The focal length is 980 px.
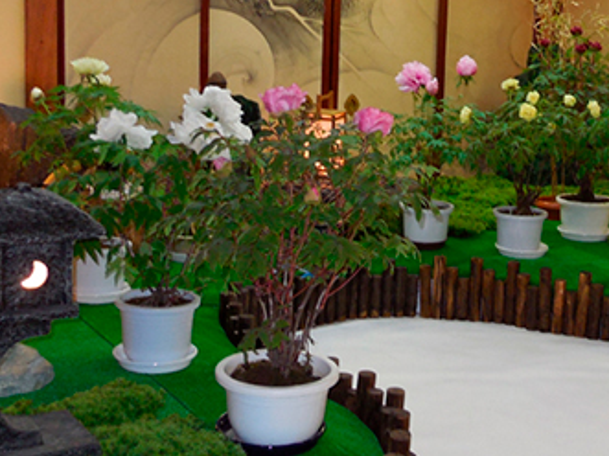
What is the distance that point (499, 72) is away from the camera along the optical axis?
8.50 m

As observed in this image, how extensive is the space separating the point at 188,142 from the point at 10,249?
775 mm

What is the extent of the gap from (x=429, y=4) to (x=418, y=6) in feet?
0.39

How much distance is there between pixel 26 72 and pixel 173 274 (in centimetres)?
369

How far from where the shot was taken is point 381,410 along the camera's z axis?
3.19 metres

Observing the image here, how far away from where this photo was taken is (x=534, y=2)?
813cm

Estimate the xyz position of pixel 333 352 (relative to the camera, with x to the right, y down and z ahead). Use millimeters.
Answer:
(149, 604, 4831)

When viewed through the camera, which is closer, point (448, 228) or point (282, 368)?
point (282, 368)

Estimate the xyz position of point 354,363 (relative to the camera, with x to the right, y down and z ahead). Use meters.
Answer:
(0.24, 0.64, 4.70)

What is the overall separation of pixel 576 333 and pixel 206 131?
2.94 metres

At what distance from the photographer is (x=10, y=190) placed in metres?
2.57

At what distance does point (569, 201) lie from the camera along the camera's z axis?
19.4 ft

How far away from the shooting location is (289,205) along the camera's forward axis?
2.76 m

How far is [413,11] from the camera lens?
7.96 metres

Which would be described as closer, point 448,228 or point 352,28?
point 448,228

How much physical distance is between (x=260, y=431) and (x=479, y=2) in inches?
242

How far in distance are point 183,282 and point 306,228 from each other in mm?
865

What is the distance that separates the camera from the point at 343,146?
282 cm

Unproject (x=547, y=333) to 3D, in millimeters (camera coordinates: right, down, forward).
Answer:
(1305, 571, 5195)

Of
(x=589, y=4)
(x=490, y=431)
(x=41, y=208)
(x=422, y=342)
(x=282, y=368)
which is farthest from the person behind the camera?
(x=589, y=4)

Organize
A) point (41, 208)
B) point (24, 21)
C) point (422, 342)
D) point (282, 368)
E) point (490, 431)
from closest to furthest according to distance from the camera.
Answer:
point (41, 208) → point (282, 368) → point (490, 431) → point (422, 342) → point (24, 21)

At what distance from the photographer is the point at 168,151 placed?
10.5 ft

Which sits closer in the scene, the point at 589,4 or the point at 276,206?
the point at 276,206
